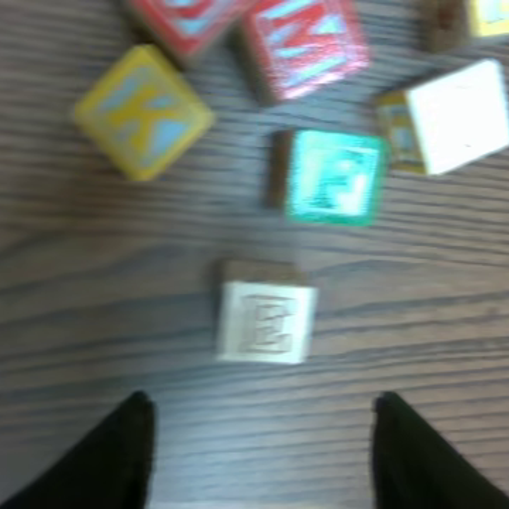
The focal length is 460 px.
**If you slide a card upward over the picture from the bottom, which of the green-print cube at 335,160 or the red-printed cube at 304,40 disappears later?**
The red-printed cube

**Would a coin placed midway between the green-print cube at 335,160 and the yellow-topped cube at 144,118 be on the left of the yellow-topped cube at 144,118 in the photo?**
No

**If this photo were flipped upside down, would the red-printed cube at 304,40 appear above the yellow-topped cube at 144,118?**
No

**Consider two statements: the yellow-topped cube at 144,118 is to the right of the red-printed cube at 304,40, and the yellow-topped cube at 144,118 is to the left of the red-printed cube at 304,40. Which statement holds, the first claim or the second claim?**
The second claim

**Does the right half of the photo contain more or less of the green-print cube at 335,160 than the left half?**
More

